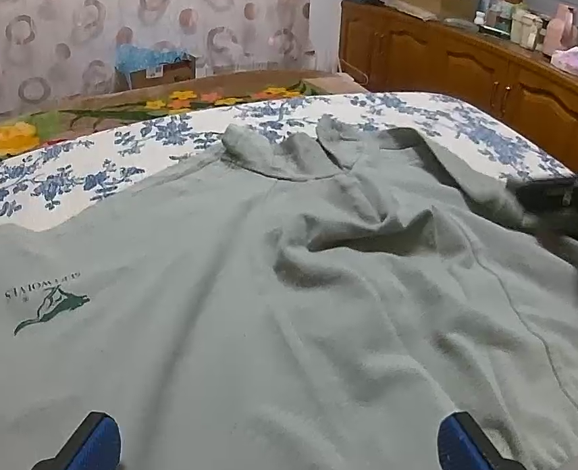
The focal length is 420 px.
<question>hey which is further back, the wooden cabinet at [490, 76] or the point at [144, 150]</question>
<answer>The wooden cabinet at [490, 76]</answer>
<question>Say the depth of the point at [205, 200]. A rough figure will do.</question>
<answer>10 in</answer>
